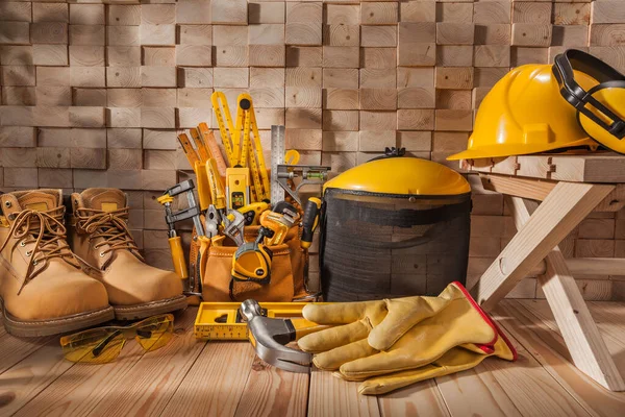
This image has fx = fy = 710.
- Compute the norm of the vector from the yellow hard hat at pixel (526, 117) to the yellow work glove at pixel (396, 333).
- about 40.0 cm
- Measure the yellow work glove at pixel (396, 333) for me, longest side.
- about 26.2 cm
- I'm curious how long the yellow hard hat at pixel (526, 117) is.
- about 26.0 cm
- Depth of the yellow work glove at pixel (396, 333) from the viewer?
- about 95.7 cm
